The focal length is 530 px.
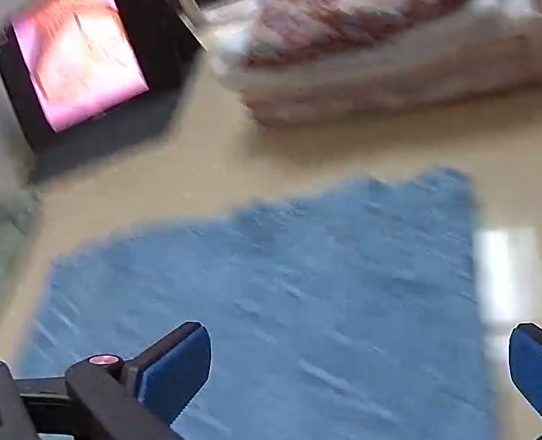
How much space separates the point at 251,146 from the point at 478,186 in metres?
0.21

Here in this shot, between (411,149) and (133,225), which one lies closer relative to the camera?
(411,149)

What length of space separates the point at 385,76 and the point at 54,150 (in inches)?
19.22

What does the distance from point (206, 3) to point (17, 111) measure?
33.1cm

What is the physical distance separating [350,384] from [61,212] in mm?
406

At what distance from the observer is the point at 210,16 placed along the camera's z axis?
2.506 feet

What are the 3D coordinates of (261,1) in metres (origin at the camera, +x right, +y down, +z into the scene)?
(-0.013, -0.183, 0.427)

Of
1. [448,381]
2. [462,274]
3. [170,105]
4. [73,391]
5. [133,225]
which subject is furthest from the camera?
[170,105]

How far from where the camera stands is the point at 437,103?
0.39m

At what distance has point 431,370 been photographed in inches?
9.73

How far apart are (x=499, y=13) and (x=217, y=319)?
0.28m

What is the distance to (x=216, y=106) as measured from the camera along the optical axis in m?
0.56

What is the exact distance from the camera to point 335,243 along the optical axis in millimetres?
337

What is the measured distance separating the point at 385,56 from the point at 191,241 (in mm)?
201

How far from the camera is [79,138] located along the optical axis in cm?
67.4

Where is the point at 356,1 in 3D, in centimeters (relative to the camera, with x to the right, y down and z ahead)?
(5.9, -16.0, 36.4)

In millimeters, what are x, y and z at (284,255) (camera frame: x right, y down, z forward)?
(9, 23, 351)

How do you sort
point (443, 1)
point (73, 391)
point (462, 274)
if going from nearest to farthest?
1. point (73, 391)
2. point (462, 274)
3. point (443, 1)

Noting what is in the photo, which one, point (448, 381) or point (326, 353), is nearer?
point (448, 381)

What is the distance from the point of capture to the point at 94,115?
2.235ft

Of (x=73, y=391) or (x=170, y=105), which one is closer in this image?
(x=73, y=391)

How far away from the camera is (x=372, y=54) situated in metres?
0.37

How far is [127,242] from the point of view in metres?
0.45
